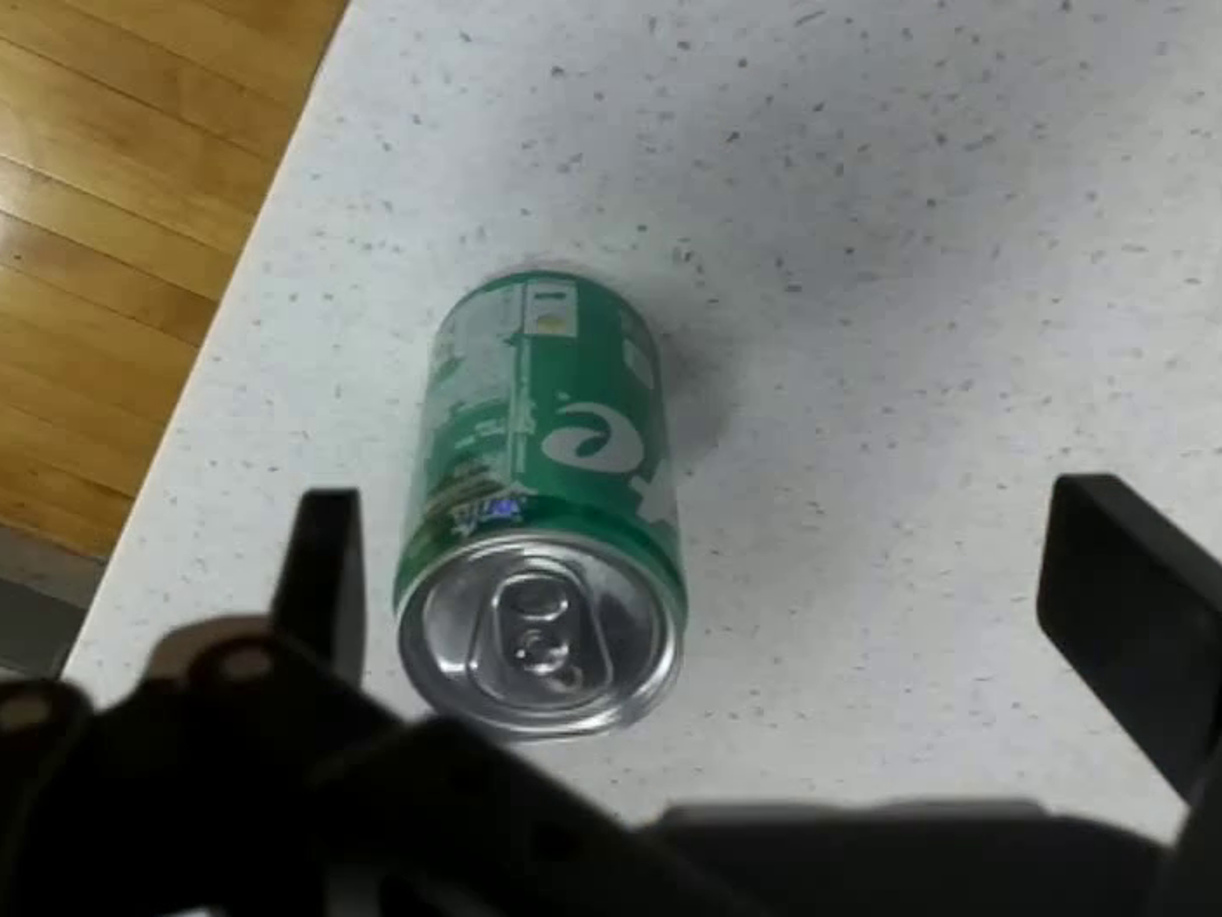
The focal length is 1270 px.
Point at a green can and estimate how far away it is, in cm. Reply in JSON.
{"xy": [544, 579], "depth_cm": 22.9}
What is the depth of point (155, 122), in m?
1.215
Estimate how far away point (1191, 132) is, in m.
0.284
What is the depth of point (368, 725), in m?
0.105
